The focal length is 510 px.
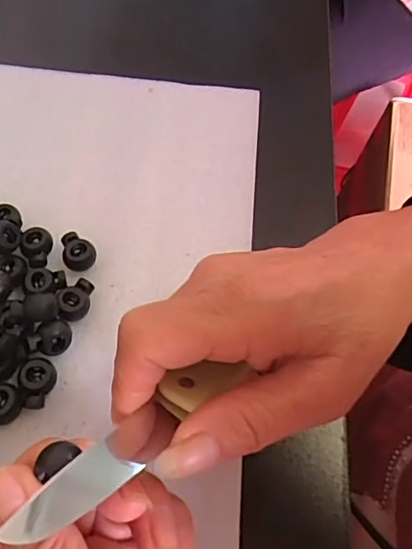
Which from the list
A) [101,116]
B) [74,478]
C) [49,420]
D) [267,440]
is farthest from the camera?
[101,116]

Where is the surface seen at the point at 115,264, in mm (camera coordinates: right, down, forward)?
(-55, -7, 304)

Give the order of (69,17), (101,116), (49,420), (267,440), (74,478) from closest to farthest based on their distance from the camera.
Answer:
1. (74,478)
2. (267,440)
3. (49,420)
4. (101,116)
5. (69,17)

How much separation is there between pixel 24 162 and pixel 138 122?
8.9 centimetres

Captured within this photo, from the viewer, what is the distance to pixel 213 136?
14.39 inches

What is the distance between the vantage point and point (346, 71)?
92.1 cm

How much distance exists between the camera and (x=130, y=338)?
7.32 inches

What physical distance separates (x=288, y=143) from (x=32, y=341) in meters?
0.325

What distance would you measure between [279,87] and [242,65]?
0.042 meters

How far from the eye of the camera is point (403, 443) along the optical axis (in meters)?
0.395

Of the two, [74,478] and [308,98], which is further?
[308,98]

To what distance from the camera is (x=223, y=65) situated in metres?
0.460

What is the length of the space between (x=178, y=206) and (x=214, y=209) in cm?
2.4

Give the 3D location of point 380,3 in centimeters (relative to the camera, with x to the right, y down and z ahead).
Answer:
(32.9, -51.6, 92.6)

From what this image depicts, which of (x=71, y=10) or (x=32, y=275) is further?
(x=71, y=10)

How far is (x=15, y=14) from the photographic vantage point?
0.439 meters

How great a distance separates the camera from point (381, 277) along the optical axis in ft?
0.725

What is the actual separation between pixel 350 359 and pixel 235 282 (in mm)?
51

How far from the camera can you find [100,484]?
17.5cm

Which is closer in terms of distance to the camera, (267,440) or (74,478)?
(74,478)

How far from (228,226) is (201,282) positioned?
0.412 ft

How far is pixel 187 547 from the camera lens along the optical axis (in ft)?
0.698

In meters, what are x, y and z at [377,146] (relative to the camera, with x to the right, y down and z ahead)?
(0.336, -0.259, 1.009)
